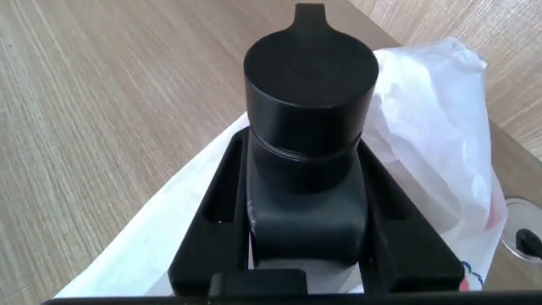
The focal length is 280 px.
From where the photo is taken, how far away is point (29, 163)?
0.695 feet

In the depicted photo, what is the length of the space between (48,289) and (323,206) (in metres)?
0.20

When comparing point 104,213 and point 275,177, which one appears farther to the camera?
point 104,213

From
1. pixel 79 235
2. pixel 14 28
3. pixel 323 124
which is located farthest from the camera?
pixel 14 28

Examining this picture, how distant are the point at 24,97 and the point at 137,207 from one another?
15.0 centimetres

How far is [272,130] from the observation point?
69mm

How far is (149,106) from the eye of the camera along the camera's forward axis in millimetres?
241

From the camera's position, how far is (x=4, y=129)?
0.731 ft

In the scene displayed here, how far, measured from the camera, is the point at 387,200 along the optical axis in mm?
89

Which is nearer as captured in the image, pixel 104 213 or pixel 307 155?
pixel 307 155

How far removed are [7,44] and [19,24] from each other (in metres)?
0.03

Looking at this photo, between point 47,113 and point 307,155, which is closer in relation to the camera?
point 307,155

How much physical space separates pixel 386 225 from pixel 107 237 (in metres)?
0.19

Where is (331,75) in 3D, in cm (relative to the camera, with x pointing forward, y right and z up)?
(6.6, 1.4, 1.8)

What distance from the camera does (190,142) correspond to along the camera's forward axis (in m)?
0.23

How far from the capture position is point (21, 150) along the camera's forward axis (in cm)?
21.6

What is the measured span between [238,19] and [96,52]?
0.14 meters

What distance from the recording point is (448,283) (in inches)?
2.56

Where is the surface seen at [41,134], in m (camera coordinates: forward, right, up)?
(0.223, -0.187, 0.014)

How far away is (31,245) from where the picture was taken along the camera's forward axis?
0.19m

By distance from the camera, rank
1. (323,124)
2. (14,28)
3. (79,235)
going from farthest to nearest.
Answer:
(14,28) → (79,235) → (323,124)

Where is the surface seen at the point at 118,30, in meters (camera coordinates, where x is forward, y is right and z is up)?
(0.278, -0.154, 0.122)

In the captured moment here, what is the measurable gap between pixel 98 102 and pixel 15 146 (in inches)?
2.70
